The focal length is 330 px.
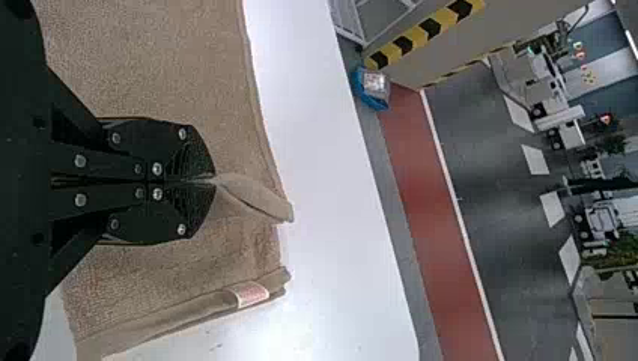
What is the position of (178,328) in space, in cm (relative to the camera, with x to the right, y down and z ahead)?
(-10.6, 11.0, 23.7)

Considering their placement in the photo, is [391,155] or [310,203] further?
[391,155]

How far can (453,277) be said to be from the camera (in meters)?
2.490

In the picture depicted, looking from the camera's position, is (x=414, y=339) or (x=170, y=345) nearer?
(x=170, y=345)

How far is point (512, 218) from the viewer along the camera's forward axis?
157.99 inches

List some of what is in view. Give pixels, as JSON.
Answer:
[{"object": "underlayer", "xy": [142, 300]}]

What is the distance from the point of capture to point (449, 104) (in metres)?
3.542

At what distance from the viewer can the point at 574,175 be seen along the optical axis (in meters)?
9.402

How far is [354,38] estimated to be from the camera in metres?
2.133

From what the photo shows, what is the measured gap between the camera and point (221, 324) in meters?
0.258

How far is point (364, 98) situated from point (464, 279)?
5.431 ft

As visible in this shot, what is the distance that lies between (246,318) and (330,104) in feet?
0.937

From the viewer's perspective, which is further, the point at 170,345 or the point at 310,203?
the point at 310,203

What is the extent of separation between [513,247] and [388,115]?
2463 millimetres

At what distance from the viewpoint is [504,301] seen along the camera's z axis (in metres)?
3.075

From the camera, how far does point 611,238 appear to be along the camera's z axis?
7125mm

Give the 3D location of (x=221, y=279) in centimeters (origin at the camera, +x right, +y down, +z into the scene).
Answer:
(-8.6, 8.4, 27.5)

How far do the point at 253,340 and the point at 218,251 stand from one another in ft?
0.262
